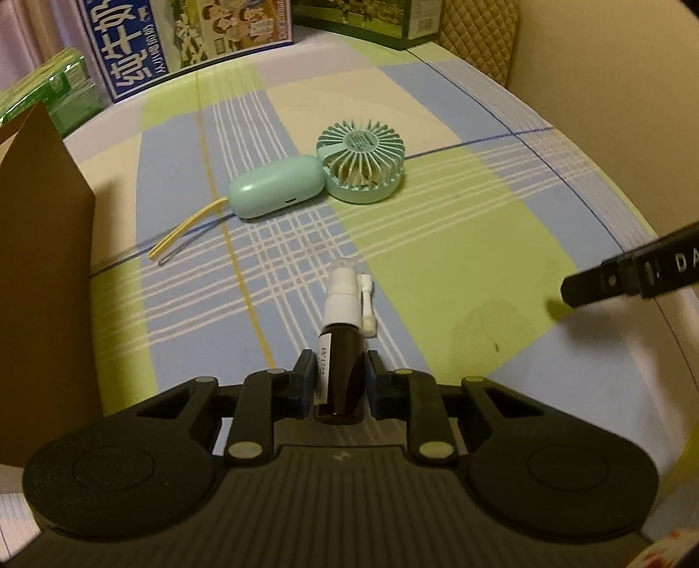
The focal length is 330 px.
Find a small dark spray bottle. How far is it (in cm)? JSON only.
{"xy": [338, 403], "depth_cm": 13.3}
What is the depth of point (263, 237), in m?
0.216
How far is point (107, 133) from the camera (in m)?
0.292
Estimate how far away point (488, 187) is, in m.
0.246
